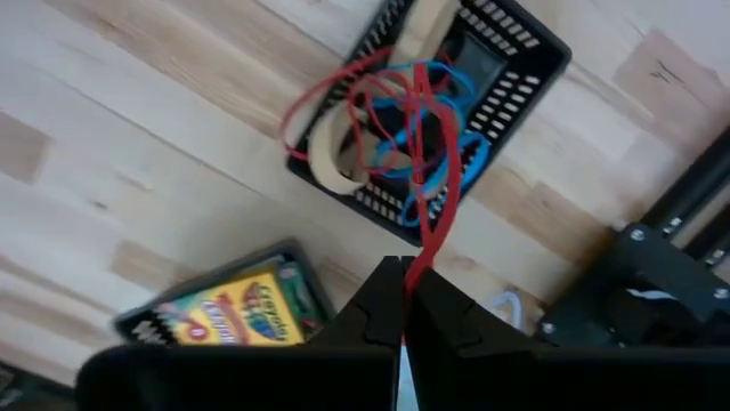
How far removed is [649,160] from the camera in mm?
300

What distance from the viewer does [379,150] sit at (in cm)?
26.1

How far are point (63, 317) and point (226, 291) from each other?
6.85 inches

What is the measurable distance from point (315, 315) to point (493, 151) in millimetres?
193

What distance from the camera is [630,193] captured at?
310 mm

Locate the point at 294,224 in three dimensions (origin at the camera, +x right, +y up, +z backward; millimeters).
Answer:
(-59, -14, -309)

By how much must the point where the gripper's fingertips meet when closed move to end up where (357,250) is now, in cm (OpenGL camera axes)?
(-1.8, -1.8, -21.0)

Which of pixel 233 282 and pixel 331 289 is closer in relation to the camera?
pixel 233 282

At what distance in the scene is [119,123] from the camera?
27.5 centimetres

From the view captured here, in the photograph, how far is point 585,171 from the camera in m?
0.302

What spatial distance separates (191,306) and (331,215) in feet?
0.436

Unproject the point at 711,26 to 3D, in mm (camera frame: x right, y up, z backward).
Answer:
(251, 131, -267)

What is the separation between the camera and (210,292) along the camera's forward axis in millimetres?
289

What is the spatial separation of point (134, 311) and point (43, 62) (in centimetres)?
18.9

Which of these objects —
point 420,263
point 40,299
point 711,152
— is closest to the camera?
point 420,263

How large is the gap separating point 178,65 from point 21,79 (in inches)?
4.42

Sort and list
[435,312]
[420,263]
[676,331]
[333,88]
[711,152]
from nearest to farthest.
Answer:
[435,312] < [420,263] < [333,88] < [676,331] < [711,152]

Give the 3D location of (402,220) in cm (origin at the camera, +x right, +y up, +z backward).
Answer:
(2.6, -0.9, -26.2)

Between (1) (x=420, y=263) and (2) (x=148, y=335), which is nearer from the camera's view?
(1) (x=420, y=263)

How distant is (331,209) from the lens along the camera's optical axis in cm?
30.6

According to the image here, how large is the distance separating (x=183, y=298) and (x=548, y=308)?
30.9 centimetres

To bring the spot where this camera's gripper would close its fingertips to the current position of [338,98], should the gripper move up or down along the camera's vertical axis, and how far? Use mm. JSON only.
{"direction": "up", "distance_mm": 87}

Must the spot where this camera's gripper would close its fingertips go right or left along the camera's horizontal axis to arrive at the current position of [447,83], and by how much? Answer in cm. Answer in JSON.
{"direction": "right", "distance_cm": 4.6}

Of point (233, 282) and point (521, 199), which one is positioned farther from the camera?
point (521, 199)

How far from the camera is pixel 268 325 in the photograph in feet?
0.992

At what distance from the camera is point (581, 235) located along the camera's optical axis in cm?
32.2

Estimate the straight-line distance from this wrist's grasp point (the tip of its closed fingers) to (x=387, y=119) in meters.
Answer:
0.169
